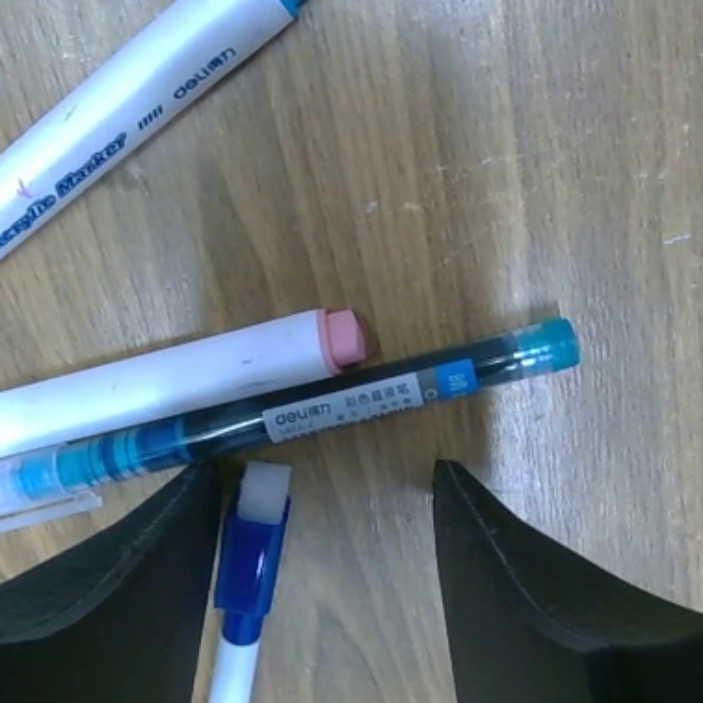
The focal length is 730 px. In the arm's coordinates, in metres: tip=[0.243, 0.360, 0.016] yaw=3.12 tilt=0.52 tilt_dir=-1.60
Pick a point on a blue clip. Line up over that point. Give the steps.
Blue clip: at (246, 583)
Spot straight below the gripper: (323, 470)
Offset right in the picture: about -0.015 m
Offset up in the picture: about -0.017 m
Picture right, in the arm's axes = (cos(yaw), sin(yaw)) = (cos(3.12), sin(3.12)) = (-1.000, 0.022)
Picture up, in the arm's axes = (-sin(yaw), cos(yaw)) = (-0.022, -1.000)
Move = offset right * picture right + offset up * picture up = -0.015 * (-1.000, 0.022) + (-0.017) * (-0.022, -1.000) = (0.015, 0.017) m
New position = tip + move = (0.243, 0.360) + (0.015, 0.017) = (0.258, 0.377) m
Length of the move = sqrt(0.015^2 + 0.017^2) = 0.023 m
Lined up to begin with (within 0.02 m)? 0.023 >= 0.02, so no
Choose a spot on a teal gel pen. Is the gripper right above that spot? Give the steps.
Teal gel pen: at (313, 419)
Spot straight below the gripper: (323, 470)
Offset right in the picture: about -0.001 m
Offset up in the picture: about 0.016 m
Picture right, in the arm's axes = (cos(yaw), sin(yaw)) = (cos(3.12), sin(3.12)) = (-1.000, 0.022)
Picture up, in the arm's axes = (-sin(yaw), cos(yaw)) = (-0.022, -1.000)
Move = offset right * picture right + offset up * picture up = -0.001 * (-1.000, 0.022) + 0.016 * (-0.022, -1.000) = (0.001, -0.016) m
New position = tip + move = (0.243, 0.360) + (0.001, -0.016) = (0.244, 0.344) m
Length of the move = sqrt(0.001^2 + (-0.016)^2) = 0.016 m
Lined up (within 0.02 m)? 0.016 < 0.02, so yes
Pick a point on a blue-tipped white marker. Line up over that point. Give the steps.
Blue-tipped white marker: at (53, 175)
Spot straight below the gripper: (323, 470)
Offset right in the picture: about -0.043 m
Offset up in the picture: about 0.061 m
Picture right, in the arm's axes = (cos(yaw), sin(yaw)) = (cos(3.12), sin(3.12)) = (-1.000, 0.022)
Picture up, in the arm's axes = (-sin(yaw), cos(yaw)) = (-0.022, -1.000)
Move = offset right * picture right + offset up * picture up = -0.043 * (-1.000, 0.022) + 0.061 * (-0.022, -1.000) = (0.042, -0.062) m
New position = tip + move = (0.243, 0.360) + (0.042, -0.062) = (0.285, 0.298) m
Length of the move = sqrt(0.042^2 + (-0.062)^2) = 0.075 m
Lined up to begin with (within 0.02 m)? 0.075 >= 0.02, so no
